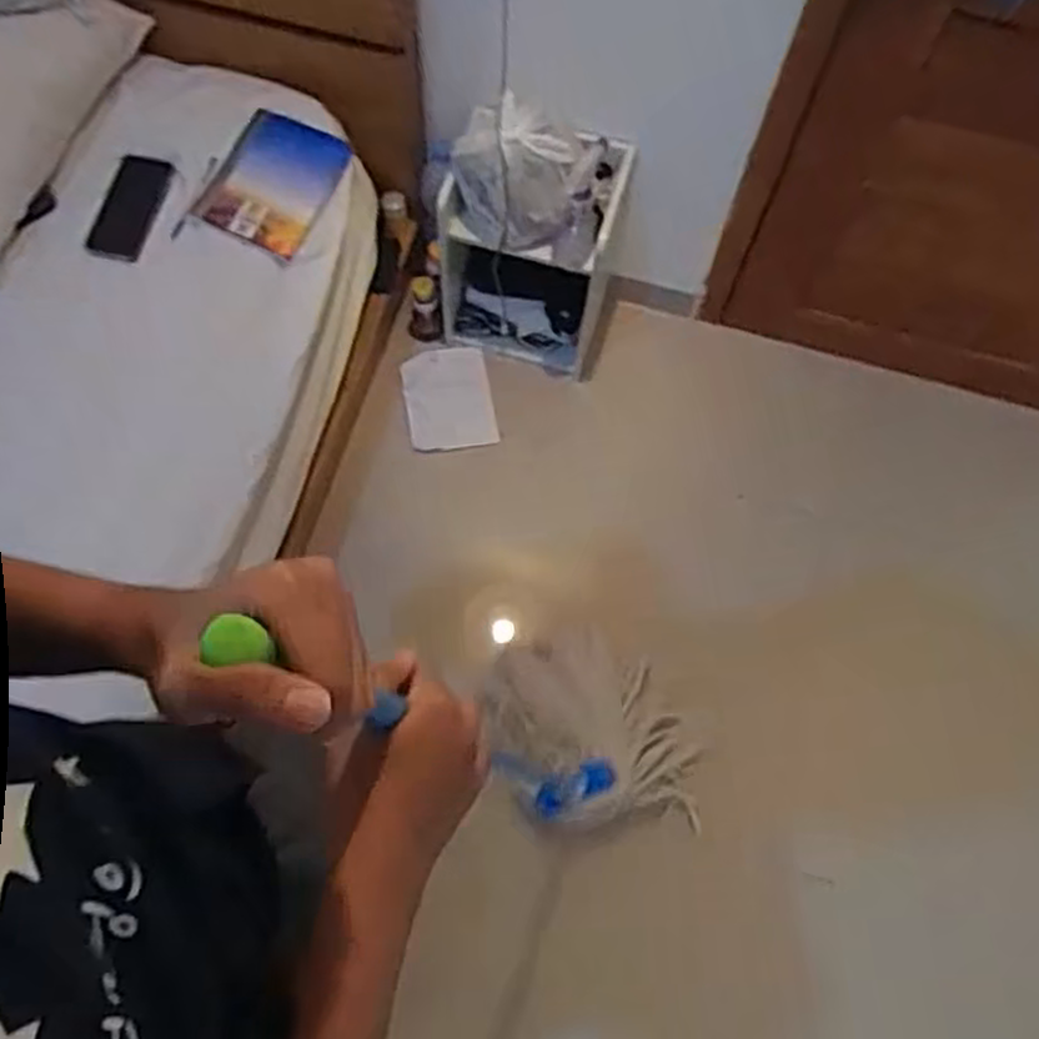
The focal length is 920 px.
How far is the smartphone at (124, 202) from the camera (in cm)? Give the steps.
Edges: (151, 158), (107, 258)
Real span across the view ≈ 16.0 cm
Span in the image = sqrt((151 - 107)^2 + (258 - 158)^2) = 109 px
Distance = focal length * real span / span in the image = 920 * 16.0 / 109 = 135.0 cm
